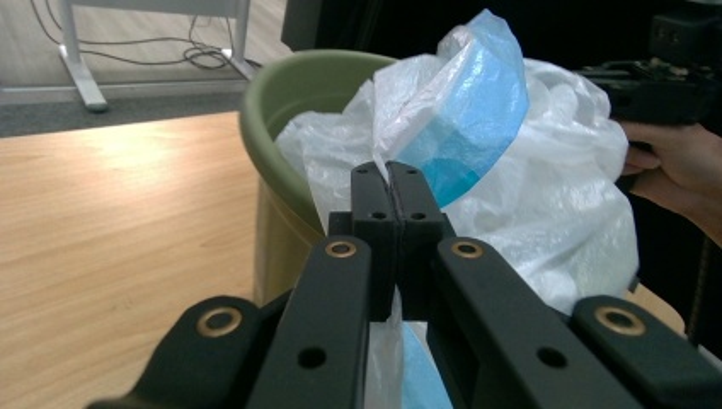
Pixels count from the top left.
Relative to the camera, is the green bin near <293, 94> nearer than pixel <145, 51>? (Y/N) Y
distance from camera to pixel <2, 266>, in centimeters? 27.5cm
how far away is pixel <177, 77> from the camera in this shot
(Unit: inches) 68.3in
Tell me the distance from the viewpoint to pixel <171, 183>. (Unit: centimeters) 38.9cm
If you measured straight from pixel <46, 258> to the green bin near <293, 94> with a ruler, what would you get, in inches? 9.5in
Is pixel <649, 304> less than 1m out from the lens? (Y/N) Y
